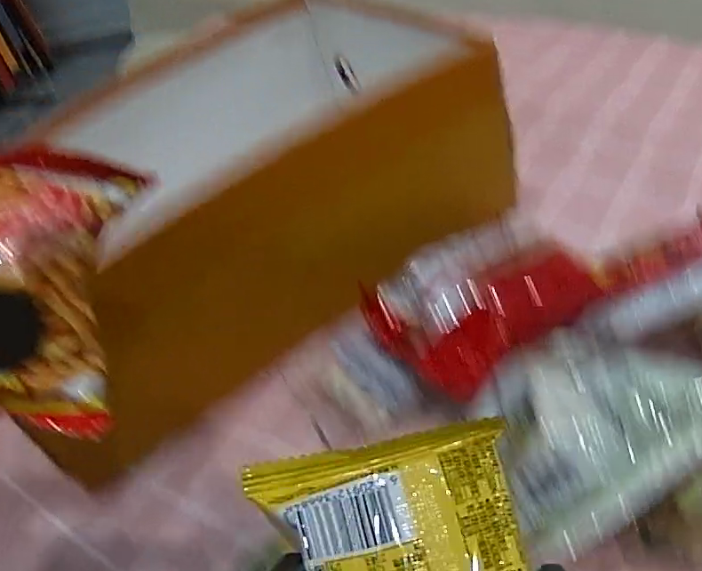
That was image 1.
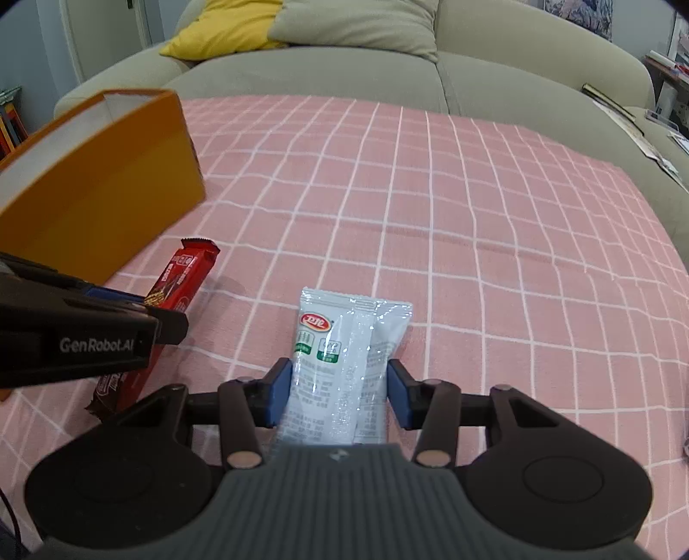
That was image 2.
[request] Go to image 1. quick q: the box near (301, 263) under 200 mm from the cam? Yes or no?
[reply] no
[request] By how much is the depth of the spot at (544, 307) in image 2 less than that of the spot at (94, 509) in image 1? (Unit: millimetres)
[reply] 109 mm
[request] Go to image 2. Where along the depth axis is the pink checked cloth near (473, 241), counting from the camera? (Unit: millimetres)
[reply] 248 mm
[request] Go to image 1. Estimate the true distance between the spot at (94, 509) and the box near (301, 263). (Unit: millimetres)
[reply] 167 mm
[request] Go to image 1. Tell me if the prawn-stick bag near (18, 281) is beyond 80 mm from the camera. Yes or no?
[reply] yes
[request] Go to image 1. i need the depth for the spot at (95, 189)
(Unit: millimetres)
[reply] 186 mm
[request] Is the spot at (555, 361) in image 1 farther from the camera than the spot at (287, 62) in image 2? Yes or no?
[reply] no
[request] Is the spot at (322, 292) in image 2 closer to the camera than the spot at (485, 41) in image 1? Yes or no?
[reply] yes
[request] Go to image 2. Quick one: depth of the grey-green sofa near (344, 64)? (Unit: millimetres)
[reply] 561 mm
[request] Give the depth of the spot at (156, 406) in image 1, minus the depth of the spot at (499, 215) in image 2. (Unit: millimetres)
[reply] 51 mm
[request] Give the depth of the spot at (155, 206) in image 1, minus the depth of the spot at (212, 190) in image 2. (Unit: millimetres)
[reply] 206 mm
